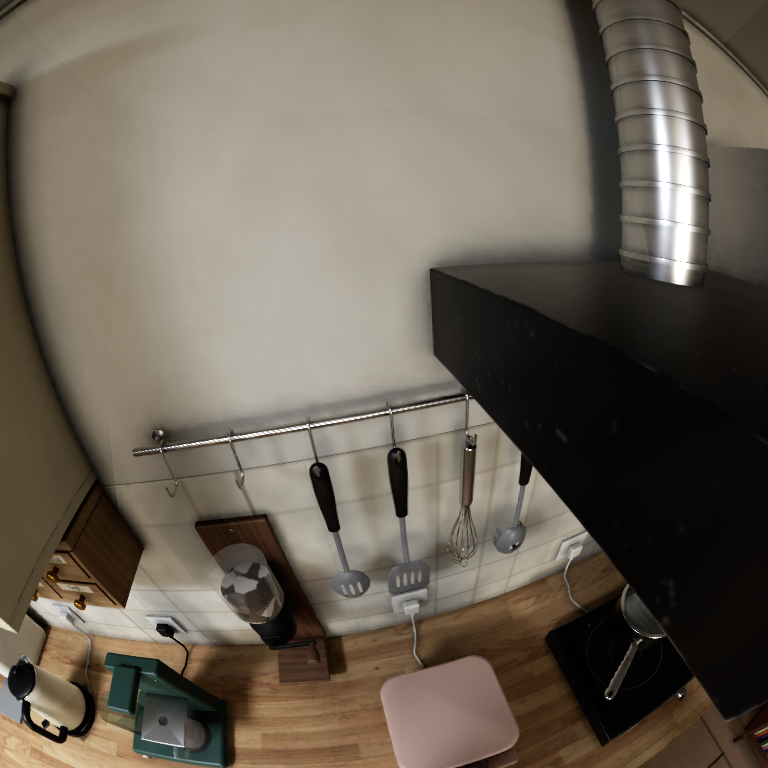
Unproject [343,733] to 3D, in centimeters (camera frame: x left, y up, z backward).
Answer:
(8.8, -76.2, -49.0)

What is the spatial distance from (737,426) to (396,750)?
67.9 centimetres

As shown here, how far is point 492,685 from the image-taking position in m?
0.457

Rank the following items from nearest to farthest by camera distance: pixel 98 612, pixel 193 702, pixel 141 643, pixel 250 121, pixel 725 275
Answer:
1. pixel 250 121
2. pixel 725 275
3. pixel 193 702
4. pixel 98 612
5. pixel 141 643

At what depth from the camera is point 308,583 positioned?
60.9 centimetres

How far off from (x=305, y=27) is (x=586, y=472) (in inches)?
19.99

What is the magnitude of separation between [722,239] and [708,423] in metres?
0.696

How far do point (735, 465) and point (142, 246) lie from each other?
1.672 ft

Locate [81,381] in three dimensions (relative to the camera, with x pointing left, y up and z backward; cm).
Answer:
(42.1, 0.3, -36.1)

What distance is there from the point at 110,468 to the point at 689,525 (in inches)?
25.60

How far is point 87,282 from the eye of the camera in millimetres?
314

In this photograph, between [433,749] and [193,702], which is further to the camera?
[193,702]

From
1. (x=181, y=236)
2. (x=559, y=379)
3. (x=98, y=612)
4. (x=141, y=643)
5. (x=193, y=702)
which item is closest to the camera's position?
(x=559, y=379)

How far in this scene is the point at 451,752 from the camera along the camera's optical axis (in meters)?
0.347

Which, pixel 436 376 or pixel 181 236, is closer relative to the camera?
pixel 181 236

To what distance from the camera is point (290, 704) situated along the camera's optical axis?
1.813 ft

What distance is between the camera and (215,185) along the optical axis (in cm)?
31.2

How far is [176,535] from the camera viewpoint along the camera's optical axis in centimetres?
49.9

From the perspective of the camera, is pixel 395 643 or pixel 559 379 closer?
pixel 559 379

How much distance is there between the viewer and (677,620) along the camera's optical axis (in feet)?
0.320

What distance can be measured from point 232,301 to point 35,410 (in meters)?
0.327

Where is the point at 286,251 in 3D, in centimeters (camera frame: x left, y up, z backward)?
(10.9, 14.8, -36.2)

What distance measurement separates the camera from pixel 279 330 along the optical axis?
1.310ft
